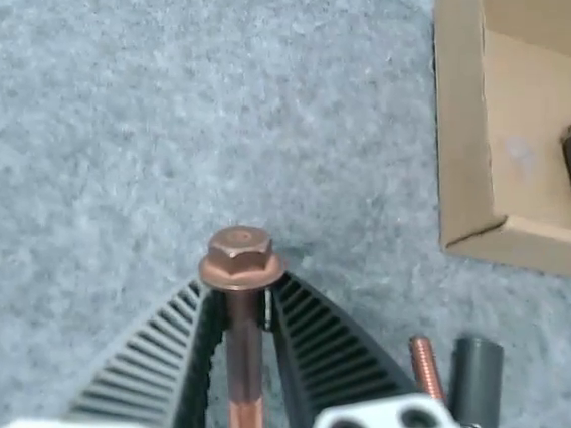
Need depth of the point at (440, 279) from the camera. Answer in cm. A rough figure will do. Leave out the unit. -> 18
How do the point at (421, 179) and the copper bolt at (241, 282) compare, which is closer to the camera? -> copper bolt at (241, 282)
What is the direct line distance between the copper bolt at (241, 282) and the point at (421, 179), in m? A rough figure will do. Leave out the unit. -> 0.12
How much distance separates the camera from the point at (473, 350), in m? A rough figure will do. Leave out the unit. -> 0.17
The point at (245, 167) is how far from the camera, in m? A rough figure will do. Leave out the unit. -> 0.18
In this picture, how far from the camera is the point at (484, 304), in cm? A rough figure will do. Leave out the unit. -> 18
